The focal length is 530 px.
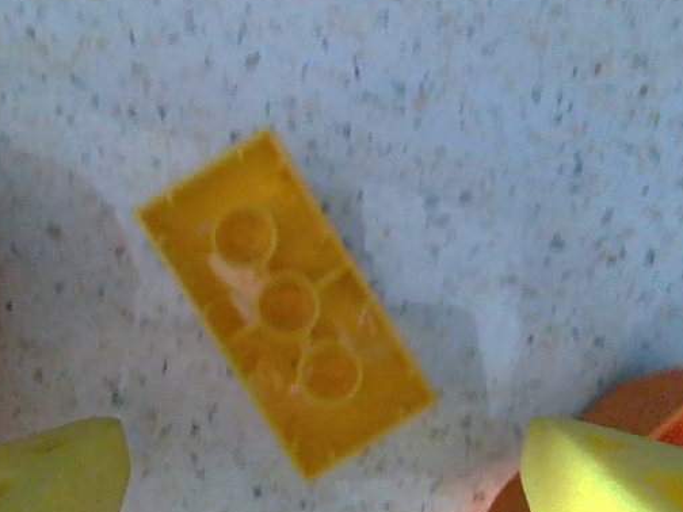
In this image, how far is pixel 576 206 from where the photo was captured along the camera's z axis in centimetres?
13.0

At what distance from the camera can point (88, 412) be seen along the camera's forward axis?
122 millimetres

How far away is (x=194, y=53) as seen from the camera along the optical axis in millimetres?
120

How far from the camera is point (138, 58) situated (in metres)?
0.12

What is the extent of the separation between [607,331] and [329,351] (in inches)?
2.72

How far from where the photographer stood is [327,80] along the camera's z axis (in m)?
0.12

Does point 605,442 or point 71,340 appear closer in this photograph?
point 605,442

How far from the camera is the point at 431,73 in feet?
0.41

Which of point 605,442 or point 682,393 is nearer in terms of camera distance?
point 605,442

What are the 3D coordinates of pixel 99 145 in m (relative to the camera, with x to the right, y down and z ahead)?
(-0.056, -0.026, 0.120)

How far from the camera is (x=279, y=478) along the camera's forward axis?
4.99 inches

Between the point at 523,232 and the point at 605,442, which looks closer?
the point at 605,442

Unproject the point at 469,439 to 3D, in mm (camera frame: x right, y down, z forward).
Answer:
(31, 44, 130)

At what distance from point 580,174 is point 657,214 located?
0.02 m

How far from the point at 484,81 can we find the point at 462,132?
0.043ft

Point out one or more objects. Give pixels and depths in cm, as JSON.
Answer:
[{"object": "yellow brick", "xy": [287, 301], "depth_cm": 11.7}]

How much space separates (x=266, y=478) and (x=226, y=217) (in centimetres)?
6.3

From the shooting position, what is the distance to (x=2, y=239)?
119mm
